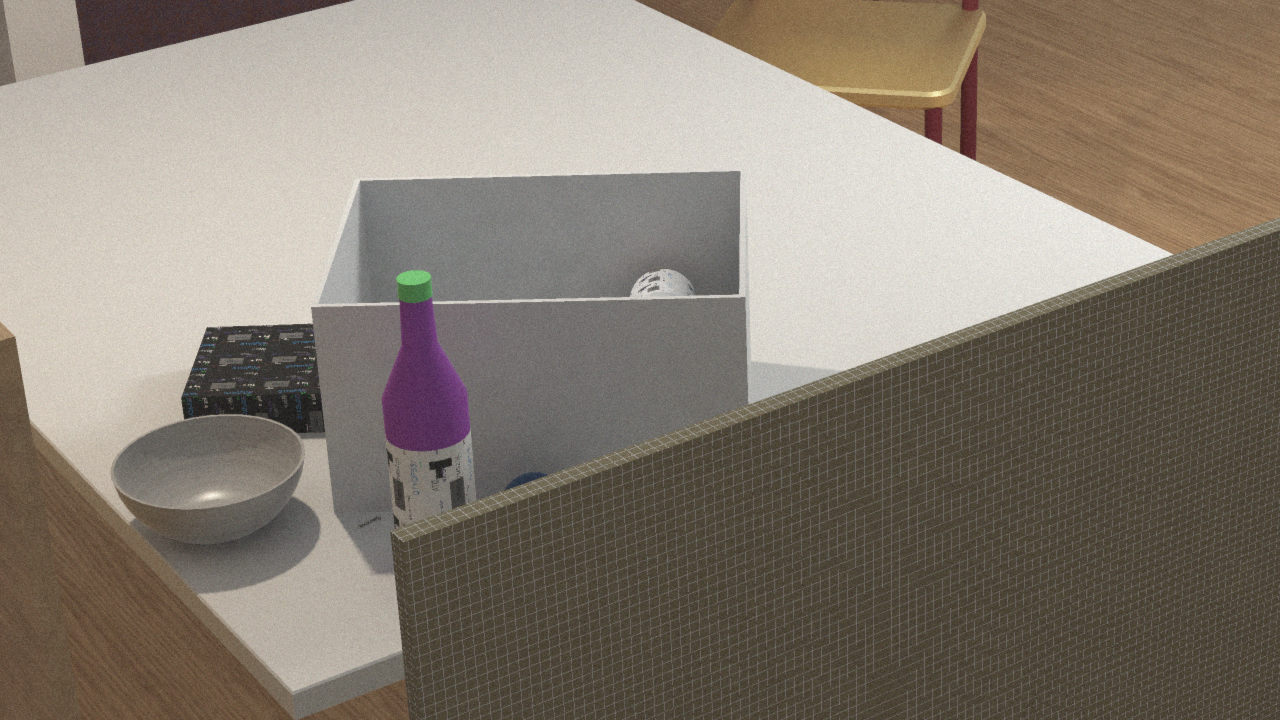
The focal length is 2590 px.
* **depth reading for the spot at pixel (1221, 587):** 8 feet
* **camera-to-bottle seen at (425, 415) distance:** 7 feet
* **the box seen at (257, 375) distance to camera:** 9 feet
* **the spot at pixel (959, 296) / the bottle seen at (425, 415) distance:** 3 feet
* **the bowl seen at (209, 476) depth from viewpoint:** 8 feet
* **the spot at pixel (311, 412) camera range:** 9 feet
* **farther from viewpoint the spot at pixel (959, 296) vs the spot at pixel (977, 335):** the spot at pixel (959, 296)
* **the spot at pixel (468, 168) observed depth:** 11 feet
